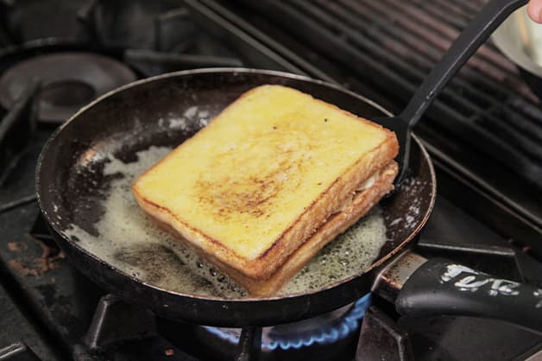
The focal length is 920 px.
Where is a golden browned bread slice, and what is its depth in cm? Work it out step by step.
Location: (264, 176)
Opposite edges: (158, 220), (386, 129)
Size in pixels = sqrt((386 - 158)**2 + (220 - 129)**2) = 245 px
Actual size ~ 14.2 cm
Depth = focal length * actual size / size in pixels = 920 * 14.2 / 245 = 53.3 cm
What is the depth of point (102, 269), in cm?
47.1
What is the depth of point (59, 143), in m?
0.572
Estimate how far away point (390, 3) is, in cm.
75.2
